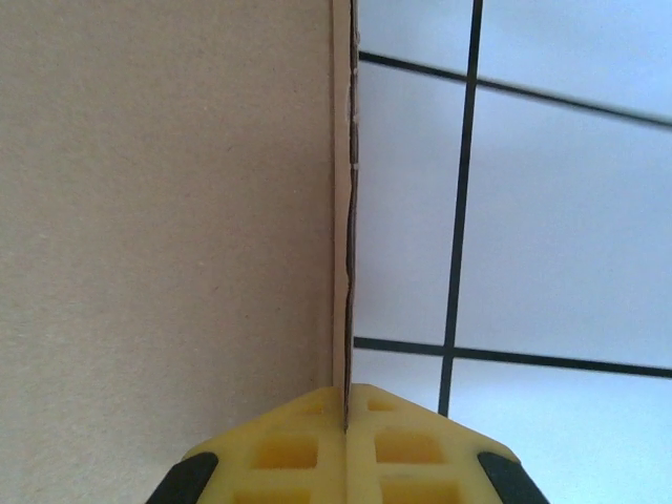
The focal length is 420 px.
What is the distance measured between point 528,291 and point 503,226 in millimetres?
26

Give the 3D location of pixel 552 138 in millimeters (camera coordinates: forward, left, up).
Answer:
(159, -84, 46)

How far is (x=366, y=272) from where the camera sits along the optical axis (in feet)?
0.461

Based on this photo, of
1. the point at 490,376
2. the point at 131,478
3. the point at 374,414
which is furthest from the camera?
the point at 490,376

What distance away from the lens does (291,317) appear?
0.439 ft

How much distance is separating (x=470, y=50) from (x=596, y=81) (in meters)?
0.055

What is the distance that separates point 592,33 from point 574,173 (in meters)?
0.060

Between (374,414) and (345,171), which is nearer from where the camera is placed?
(374,414)

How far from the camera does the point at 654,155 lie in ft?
0.549

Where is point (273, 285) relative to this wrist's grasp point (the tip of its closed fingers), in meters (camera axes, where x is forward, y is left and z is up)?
(0.041, 0.022, 0.025)

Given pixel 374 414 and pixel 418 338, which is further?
pixel 418 338

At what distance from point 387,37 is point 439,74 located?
0.075ft

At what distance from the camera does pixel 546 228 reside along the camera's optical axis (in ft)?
0.509

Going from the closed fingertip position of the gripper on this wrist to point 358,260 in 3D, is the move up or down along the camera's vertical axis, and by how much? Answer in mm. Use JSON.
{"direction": "up", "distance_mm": 33}

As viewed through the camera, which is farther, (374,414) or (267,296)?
(267,296)

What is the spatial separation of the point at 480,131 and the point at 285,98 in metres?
0.072

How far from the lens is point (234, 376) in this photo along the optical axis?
129mm

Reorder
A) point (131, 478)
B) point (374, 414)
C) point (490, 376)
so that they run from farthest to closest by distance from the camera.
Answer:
point (490, 376) → point (131, 478) → point (374, 414)

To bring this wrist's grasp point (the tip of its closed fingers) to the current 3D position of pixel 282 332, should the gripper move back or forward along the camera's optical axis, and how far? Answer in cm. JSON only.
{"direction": "forward", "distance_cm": 4.0}

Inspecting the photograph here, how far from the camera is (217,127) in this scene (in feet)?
0.443

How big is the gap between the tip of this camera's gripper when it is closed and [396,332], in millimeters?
52

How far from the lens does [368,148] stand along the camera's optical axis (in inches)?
5.67

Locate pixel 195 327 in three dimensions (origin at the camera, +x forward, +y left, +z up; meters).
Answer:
(0.129, 0.043, -0.022)

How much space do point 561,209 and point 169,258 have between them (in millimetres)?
142

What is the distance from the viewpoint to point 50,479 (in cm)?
11.8

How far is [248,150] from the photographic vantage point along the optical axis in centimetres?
13.6

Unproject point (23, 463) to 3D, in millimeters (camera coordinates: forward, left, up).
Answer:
(117, 89, -59)
